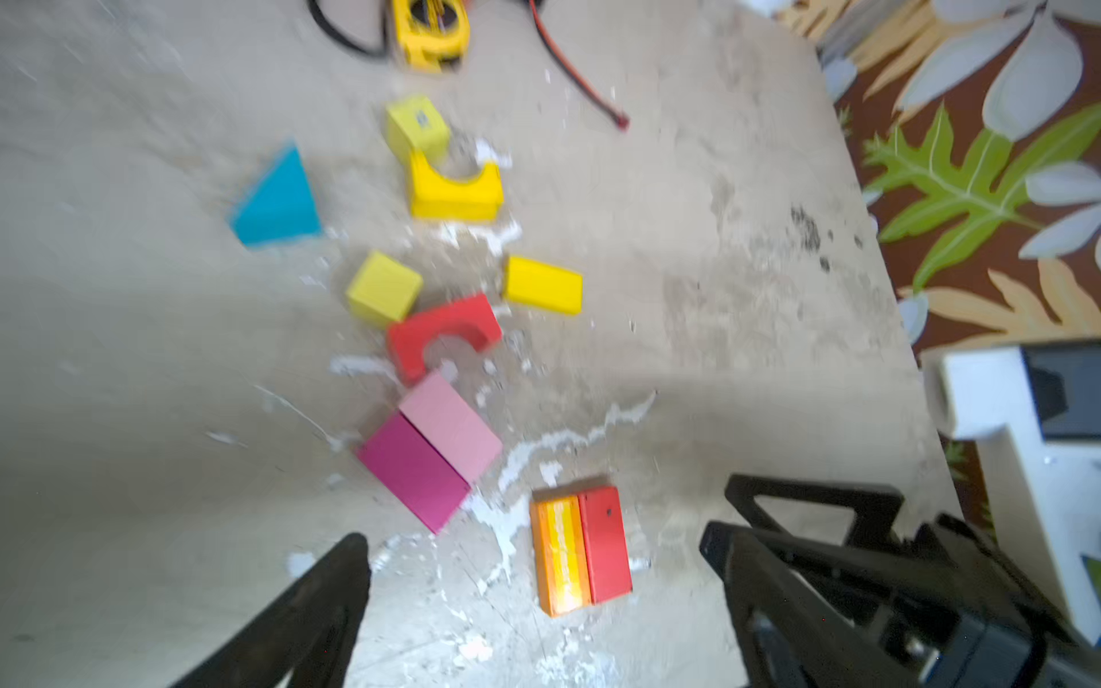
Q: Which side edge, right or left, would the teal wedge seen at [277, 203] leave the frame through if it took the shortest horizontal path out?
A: Left.
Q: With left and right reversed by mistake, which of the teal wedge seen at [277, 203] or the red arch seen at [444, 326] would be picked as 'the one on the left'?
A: The red arch.
